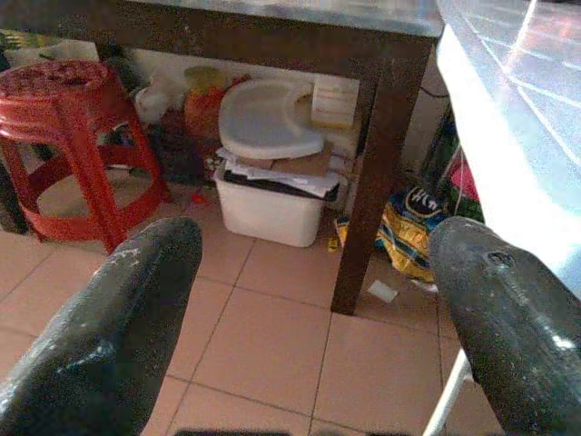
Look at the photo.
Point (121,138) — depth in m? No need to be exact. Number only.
1.19
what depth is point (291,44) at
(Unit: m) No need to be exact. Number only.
0.55
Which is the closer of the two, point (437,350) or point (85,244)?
point (437,350)
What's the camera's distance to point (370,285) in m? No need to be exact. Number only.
1.03
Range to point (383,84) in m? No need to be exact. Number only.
0.55
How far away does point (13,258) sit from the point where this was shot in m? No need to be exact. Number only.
1.04
